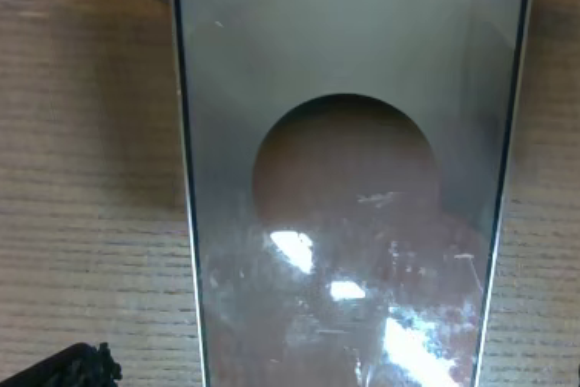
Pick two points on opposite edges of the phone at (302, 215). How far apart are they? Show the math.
Real size ~ 7.7 cm
Opposite edges: (189, 215), (499, 215)
Size in the image = 499 - 189 = 310 px
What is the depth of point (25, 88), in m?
0.12
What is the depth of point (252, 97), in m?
0.11
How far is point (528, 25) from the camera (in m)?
0.12
